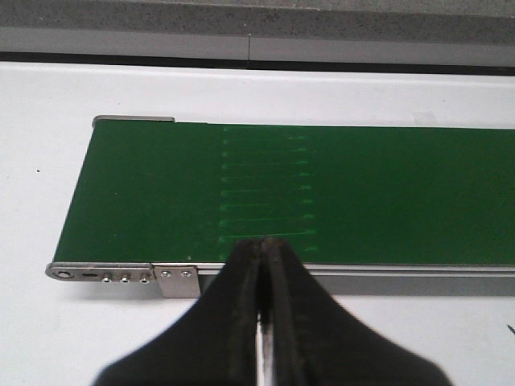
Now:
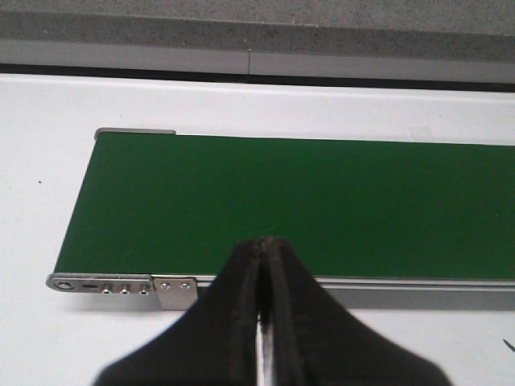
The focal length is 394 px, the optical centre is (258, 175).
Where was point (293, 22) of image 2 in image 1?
[294, 6]
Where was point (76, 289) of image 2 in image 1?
[75, 277]
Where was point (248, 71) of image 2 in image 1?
[248, 56]
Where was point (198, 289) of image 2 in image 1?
[199, 277]
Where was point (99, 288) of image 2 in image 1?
[99, 277]
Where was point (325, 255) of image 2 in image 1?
[327, 242]
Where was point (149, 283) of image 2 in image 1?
[149, 272]
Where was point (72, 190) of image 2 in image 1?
[71, 179]
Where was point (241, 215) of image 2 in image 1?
[242, 202]
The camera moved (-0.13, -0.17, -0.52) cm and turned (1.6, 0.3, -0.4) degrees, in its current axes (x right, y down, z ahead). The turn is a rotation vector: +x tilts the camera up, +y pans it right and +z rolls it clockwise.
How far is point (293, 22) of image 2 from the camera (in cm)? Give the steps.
Same point in image 1: (294, 6)
Lens distortion: small
With the camera's turn undone = (294, 6) rotated by (-1.6, -0.3, 0.4) degrees = (293, 19)
Shift in y = 19 - 22 = -3 px, too small to triangulate
Depth ≈ 48.1 cm
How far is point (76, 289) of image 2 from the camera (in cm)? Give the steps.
Same point in image 1: (75, 277)
Lens distortion: small
With the camera's turn undone = (75, 277) rotated by (-1.6, -0.3, 0.4) degrees = (70, 288)
Shift in x = 70 - 76 = -6 px, too small to triangulate
Depth ≈ 31.3 cm
